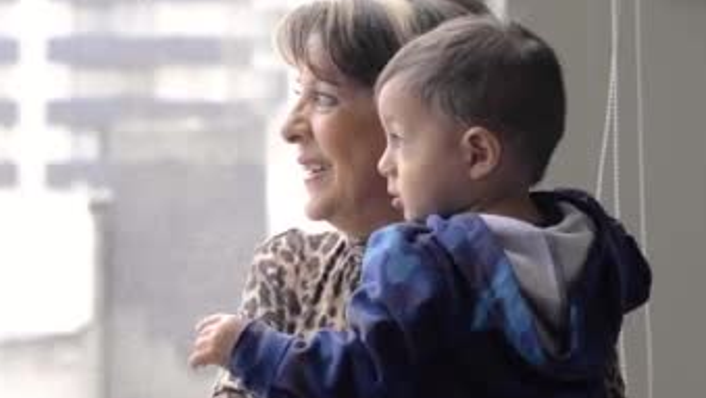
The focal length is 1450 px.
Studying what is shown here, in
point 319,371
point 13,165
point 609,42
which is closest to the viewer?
point 319,371

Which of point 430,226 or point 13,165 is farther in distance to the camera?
point 13,165

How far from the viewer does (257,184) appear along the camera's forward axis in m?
2.10

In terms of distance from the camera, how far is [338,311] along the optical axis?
156cm

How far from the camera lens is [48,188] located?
6.27 feet

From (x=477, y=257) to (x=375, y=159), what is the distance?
303mm

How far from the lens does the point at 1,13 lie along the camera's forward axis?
187 cm

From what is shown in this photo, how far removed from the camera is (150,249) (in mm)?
2006

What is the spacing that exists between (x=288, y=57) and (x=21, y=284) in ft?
1.79

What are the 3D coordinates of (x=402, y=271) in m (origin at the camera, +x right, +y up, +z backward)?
(0.04, -0.06, -1.27)

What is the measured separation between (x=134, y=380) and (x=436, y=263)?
0.82 m

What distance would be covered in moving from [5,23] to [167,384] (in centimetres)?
54

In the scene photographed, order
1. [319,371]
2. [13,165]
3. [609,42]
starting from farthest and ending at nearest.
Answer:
[609,42], [13,165], [319,371]

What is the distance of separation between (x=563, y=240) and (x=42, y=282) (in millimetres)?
823

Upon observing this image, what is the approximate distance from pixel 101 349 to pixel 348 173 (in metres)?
0.57

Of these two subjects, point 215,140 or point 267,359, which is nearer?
point 267,359

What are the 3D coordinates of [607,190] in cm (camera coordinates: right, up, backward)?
(39, 1, -227)

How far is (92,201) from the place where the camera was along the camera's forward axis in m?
1.95

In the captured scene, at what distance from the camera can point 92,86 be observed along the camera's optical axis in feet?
6.40

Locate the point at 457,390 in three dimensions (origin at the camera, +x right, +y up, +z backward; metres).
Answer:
(0.09, -0.17, -1.31)

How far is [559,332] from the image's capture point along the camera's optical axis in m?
1.33

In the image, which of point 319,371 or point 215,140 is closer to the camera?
point 319,371

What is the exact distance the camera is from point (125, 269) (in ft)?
6.53
